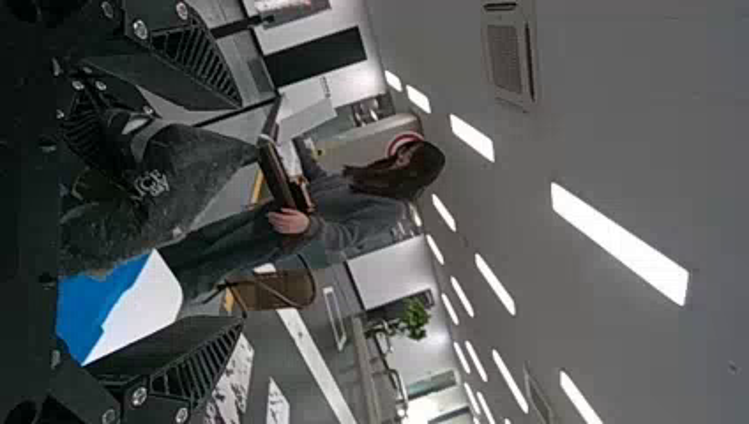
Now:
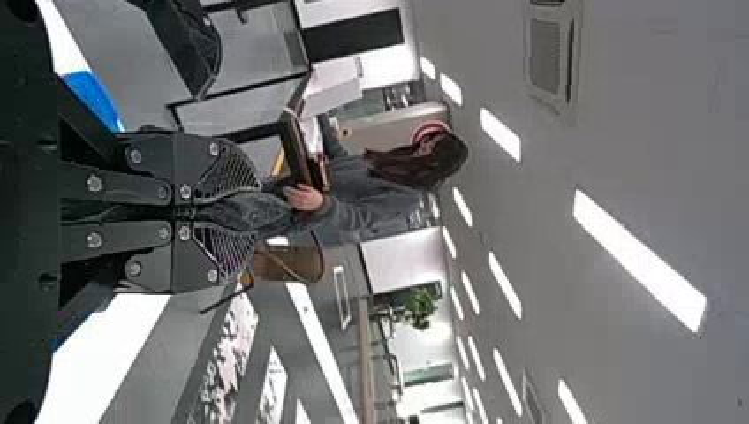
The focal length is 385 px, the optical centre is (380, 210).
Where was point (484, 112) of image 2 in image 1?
[454, 118]
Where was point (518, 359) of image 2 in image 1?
[517, 356]
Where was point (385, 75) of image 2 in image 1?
[353, 92]
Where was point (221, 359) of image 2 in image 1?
[220, 397]
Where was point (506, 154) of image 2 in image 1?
[480, 156]
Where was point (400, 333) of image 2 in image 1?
[397, 346]
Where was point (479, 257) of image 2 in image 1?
[466, 260]
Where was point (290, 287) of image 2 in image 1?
[282, 313]
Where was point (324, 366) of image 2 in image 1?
[325, 390]
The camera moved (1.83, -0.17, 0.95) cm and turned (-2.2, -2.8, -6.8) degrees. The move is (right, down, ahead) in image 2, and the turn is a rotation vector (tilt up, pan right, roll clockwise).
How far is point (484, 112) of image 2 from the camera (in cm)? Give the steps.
In image 1: (454, 118)
Lens distortion: small
With the camera's turn undone = (454, 118) rotated by (2.2, 2.8, 6.8) degrees = (486, 112)
Parallax in x = 486 - 484 = 2 px, too small to triangulate
Estimated depth ≈ 514.5 cm
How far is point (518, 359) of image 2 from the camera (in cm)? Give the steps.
In image 1: (517, 356)
Lens distortion: small
With the camera's turn undone = (517, 356) rotated by (2.2, 2.8, 6.8) degrees = (519, 358)
Parallax in x = 519 - 518 = 1 px, too small to triangulate
Estimated depth ≈ 614.1 cm
